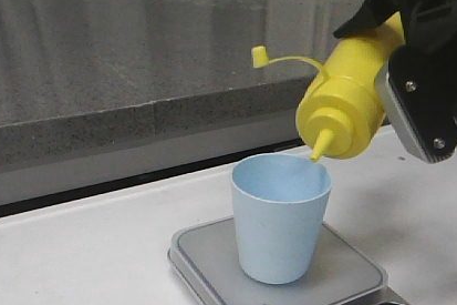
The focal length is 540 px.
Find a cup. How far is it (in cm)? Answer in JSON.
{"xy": [281, 217], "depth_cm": 37.6}
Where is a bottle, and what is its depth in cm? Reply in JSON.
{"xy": [342, 98], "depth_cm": 37.9}
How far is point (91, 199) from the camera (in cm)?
59.8
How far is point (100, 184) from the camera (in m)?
0.611
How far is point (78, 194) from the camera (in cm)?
60.2
